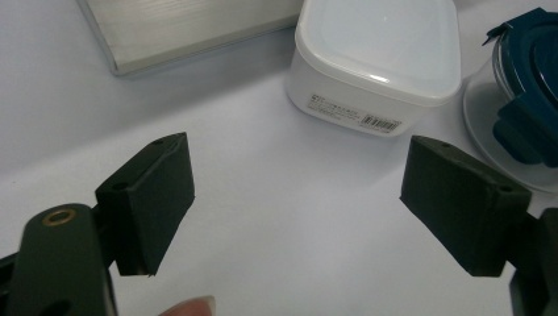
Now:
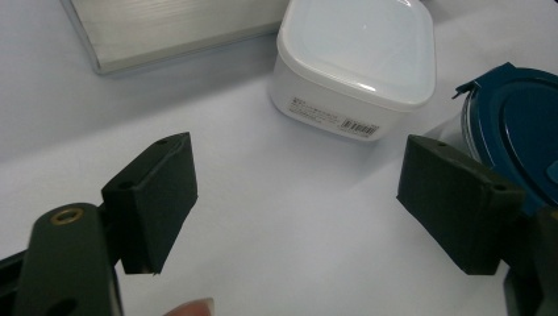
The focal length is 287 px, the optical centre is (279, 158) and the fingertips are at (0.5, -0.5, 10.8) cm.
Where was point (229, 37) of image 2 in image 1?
[245, 33]
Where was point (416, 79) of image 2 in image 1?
[440, 72]
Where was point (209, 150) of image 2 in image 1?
[227, 150]
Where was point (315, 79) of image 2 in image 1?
[335, 75]
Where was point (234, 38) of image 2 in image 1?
[250, 34]
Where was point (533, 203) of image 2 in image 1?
out of view
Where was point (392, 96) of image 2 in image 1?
[415, 91]
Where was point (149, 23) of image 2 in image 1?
[164, 22]
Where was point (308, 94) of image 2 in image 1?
[327, 90]
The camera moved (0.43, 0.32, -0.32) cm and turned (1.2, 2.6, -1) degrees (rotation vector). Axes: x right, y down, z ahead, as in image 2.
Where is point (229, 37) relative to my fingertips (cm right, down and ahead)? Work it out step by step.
Same point in image 1: (245, 33)
Lens distortion: small
With the camera's turn undone = (245, 33) rotated by (-1.2, -2.6, 1) degrees = (234, 39)
Parallax in x = 234 − 229 = 5 px, too small to triangulate
Depth by eye ≈ 24.2 cm
Right of the camera = (x − centre x) × depth / focal length = (229 − 279) × 24.2 / 287 = -4.2 cm
Down from the camera = (y − centre y) × depth / focal length = (37 − 158) × 24.2 / 287 = -10.2 cm
Offset = (right, down, depth) − fingertips = (-4.2, -10.2, 24.2) − (0.5, -0.5, 10.8) = (-4.7, -9.7, 13.4) cm
Between the fingers? no
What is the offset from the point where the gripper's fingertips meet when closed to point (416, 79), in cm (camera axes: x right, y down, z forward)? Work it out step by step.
Same point in image 1: (440, 72)
Lens distortion: small
With the camera's turn undone = (440, 72) rotated by (-1.2, -2.6, 1) degrees = (424, 83)
Parallax in x = 424 − 416 = 8 px, too small to triangulate
Depth by eye ≈ 19.1 cm
Right of the camera = (x − centre x) × depth / focal length = (416 − 279) × 19.1 / 287 = 9.1 cm
Down from the camera = (y − centre y) × depth / focal length = (79 − 158) × 19.1 / 287 = -5.3 cm
Offset = (right, down, depth) − fingertips = (9.1, -5.3, 19.1) − (0.5, -0.5, 10.8) = (8.6, -4.8, 8.3) cm
Between the fingers? no
